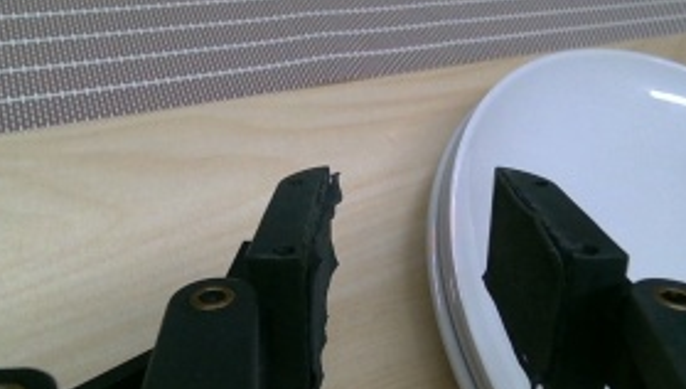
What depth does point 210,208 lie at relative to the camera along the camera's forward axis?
0.17 metres

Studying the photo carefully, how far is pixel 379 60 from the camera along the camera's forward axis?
0.23 meters

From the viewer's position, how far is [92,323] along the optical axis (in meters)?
0.15

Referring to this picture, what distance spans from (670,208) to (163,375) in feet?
0.72

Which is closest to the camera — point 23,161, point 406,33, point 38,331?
point 38,331

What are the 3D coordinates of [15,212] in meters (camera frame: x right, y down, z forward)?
(-0.095, 0.005, 0.160)

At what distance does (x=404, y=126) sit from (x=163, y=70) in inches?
3.64

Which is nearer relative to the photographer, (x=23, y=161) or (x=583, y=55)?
(x=23, y=161)

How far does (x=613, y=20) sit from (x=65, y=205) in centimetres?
27.9

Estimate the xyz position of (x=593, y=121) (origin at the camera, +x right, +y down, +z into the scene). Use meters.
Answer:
(0.104, -0.030, 0.214)

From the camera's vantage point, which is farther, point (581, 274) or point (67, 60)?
point (67, 60)

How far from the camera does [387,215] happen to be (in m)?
0.19

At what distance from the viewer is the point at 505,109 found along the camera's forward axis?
0.649ft

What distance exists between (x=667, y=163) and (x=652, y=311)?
18.6 centimetres

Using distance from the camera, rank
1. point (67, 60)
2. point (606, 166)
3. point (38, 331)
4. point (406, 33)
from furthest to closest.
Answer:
point (406, 33) → point (606, 166) → point (67, 60) → point (38, 331)

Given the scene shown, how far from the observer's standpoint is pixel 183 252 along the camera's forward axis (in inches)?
6.48

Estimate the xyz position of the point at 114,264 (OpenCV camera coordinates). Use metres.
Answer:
(-0.066, 0.020, 0.158)

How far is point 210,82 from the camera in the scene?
0.654 ft

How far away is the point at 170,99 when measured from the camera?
192 millimetres

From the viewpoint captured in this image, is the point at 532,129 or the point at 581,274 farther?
the point at 532,129

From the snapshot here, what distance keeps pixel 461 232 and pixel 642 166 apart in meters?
0.10

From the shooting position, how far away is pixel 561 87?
0.690 ft

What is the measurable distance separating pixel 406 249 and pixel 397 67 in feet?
0.28
